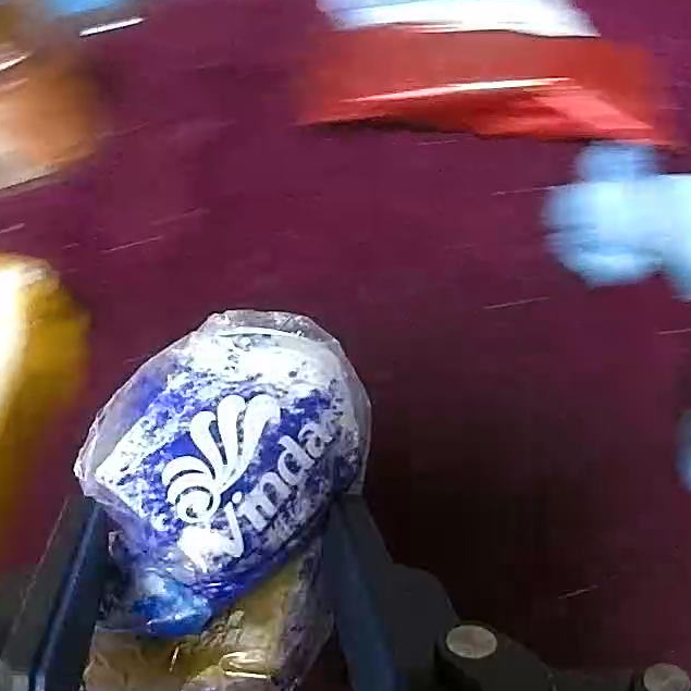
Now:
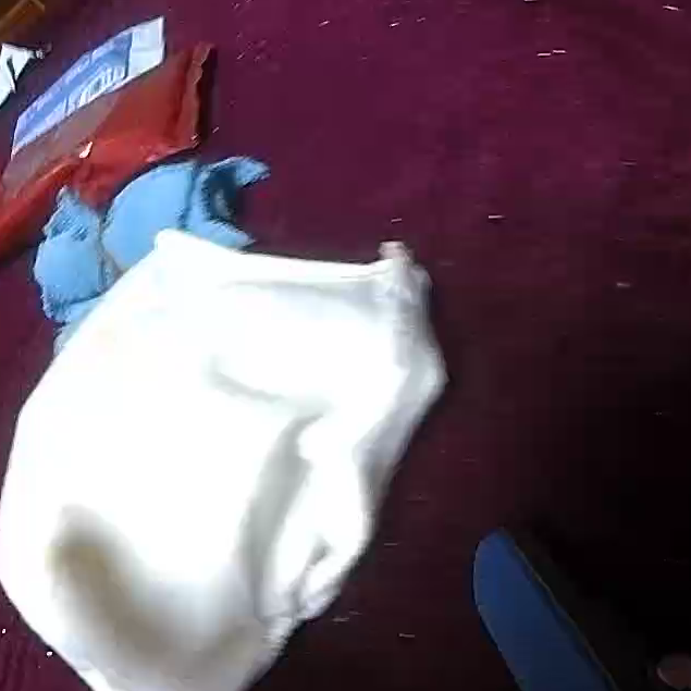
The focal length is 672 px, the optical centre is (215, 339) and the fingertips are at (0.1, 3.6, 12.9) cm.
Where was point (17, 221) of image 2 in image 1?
[426, 104]
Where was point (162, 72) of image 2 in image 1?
[609, 53]
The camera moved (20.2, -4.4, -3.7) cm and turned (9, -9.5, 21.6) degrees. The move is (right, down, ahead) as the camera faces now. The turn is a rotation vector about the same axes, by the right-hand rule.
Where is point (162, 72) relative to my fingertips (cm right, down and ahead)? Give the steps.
In image 1: (609, 53)
Lens distortion: too large to triangulate
Depth by eye ≈ 29.7 cm
Right of the camera ≈ -2.5 cm
Down from the camera ≈ -12.5 cm
Offset = (right, down, depth) − fingertips = (-2.5, -12.5, 29.7) − (0.1, 3.6, 12.9) = (-2.6, -16.1, 16.8) cm
Between the fingers? no
